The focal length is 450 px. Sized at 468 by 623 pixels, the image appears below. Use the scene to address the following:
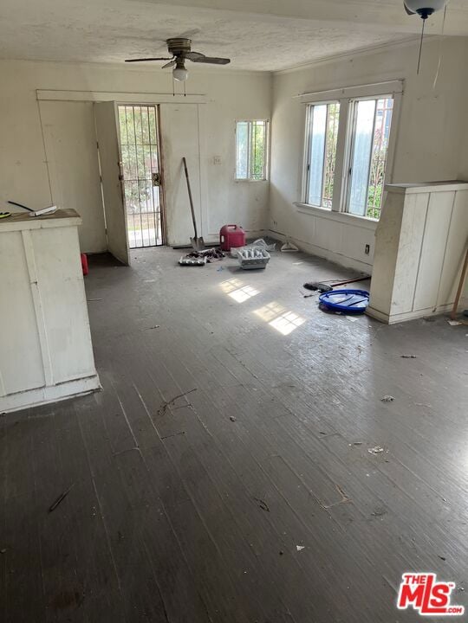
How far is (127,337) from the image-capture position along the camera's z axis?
398 cm

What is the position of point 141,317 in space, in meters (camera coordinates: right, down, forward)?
(-0.92, 0.06, 4.45)

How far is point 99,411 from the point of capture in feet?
9.52

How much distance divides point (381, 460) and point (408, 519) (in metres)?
0.40

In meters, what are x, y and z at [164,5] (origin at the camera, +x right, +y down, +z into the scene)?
(-0.44, -1.92, 2.80)

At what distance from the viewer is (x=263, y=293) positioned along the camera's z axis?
507cm

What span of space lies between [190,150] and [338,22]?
3933mm

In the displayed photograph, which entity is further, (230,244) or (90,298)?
(230,244)

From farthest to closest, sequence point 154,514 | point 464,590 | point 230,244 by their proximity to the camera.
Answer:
point 230,244 → point 154,514 → point 464,590

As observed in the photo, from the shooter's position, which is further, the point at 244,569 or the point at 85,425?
the point at 85,425

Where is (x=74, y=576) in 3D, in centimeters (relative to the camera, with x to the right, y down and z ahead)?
(-64, 107, 180)

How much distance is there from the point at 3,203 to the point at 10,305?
4.07m

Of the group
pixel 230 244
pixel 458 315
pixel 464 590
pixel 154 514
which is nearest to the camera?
pixel 464 590

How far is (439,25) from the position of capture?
350 centimetres

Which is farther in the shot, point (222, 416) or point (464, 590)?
point (222, 416)

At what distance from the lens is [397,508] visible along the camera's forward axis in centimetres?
212

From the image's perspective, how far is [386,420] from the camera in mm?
2799

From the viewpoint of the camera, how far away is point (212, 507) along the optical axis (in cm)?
213

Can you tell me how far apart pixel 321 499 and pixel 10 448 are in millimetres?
1748

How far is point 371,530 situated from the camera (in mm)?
2002

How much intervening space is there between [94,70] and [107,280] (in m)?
2.91

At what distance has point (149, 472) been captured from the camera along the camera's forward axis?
7.77 feet

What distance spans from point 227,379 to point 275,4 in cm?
259
